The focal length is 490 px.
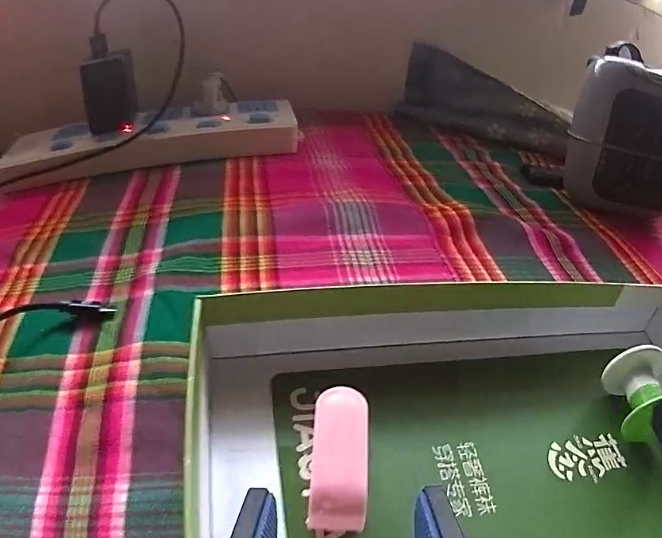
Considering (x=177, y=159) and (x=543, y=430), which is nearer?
(x=543, y=430)

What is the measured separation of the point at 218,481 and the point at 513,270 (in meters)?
0.210

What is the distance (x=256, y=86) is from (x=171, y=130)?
126 millimetres

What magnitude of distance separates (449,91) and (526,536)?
432 millimetres

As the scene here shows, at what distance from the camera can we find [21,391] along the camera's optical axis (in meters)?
0.188

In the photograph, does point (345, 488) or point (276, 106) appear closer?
point (345, 488)

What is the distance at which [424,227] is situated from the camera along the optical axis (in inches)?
12.22

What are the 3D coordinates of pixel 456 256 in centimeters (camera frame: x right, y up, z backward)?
(7.5, 0.9, -29.0)

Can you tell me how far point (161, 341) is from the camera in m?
0.215

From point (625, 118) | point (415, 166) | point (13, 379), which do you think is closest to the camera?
point (13, 379)

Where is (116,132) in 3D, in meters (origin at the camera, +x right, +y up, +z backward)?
(-0.176, 0.121, -0.374)

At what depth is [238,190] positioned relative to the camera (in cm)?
34.0

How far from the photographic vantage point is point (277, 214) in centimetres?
30.6

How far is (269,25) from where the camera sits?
43.4 centimetres

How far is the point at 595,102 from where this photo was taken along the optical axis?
1.070 feet

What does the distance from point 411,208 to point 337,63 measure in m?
0.223

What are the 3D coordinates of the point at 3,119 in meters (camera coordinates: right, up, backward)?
(-0.337, 0.176, -0.417)

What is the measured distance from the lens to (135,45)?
416 mm

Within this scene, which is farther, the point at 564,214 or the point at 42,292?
the point at 564,214

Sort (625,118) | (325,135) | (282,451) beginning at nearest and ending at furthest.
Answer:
(282,451)
(625,118)
(325,135)

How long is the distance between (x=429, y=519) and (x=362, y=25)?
462 millimetres

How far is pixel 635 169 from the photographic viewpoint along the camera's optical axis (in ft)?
1.113

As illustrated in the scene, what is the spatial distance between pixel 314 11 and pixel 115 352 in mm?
374
